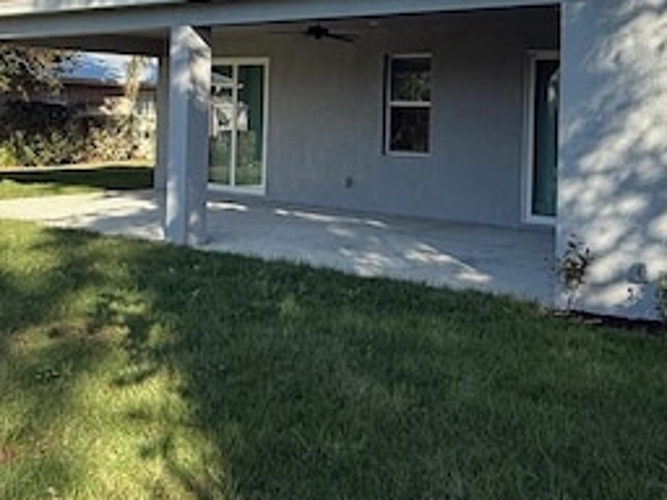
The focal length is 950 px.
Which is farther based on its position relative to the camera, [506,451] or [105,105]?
[105,105]

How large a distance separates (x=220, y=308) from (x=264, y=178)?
8.35m

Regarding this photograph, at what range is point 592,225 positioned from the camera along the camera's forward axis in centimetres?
740

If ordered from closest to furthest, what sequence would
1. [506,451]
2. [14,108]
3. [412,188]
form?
[506,451]
[412,188]
[14,108]

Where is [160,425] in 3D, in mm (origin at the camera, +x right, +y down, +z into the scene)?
(-817, 832, 4934)

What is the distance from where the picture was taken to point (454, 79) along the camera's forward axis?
12.7 meters

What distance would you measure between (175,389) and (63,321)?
202 cm

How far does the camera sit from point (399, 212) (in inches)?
535

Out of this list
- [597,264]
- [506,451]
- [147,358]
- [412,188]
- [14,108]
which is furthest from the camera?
[14,108]

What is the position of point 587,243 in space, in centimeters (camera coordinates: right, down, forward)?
(204, -5, 744)

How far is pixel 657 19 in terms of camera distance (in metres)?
6.82

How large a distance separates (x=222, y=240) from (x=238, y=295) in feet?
10.8

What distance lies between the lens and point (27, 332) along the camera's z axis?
6868 mm

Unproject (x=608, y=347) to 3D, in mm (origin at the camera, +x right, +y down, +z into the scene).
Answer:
(1857, 654, 6324)

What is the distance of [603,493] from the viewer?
3976 mm

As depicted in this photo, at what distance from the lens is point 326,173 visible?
14616mm

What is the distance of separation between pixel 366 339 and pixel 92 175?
1673 centimetres

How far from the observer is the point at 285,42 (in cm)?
1492

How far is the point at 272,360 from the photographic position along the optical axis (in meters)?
5.99

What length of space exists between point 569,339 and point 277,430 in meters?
2.57

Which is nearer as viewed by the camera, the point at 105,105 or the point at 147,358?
the point at 147,358

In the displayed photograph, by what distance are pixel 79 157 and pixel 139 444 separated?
22822mm
